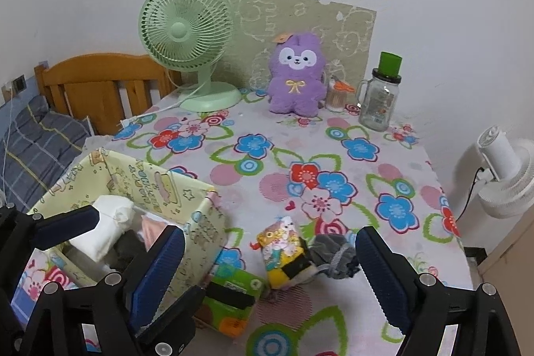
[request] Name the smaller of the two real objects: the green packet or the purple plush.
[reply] The green packet
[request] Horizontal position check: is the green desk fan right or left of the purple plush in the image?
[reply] Left
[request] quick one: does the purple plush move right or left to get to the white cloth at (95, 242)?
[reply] Left
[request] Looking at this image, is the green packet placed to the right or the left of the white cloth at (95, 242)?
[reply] Right
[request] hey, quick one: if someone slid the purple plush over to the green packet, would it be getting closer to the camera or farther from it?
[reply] Closer
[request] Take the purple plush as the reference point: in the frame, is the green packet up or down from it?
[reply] Down
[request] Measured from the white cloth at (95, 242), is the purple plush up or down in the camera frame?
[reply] Up
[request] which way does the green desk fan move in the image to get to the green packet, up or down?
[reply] Down
